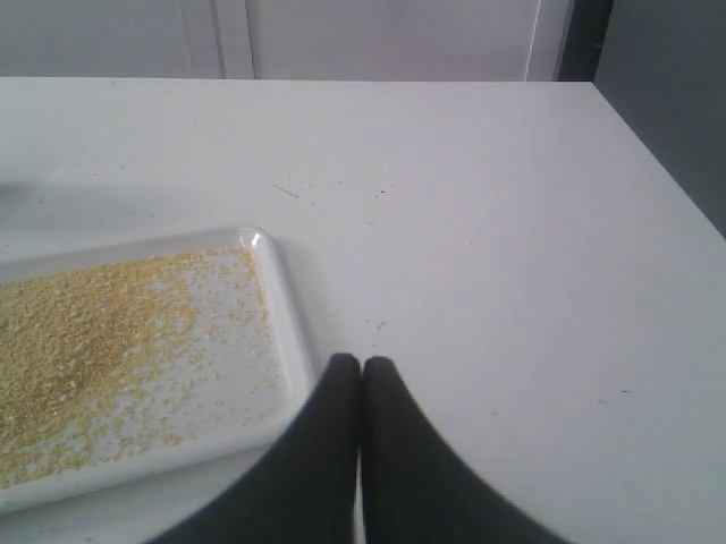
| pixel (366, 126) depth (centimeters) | 58.5 |
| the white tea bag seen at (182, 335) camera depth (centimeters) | Not found |
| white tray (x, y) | (294, 340) |
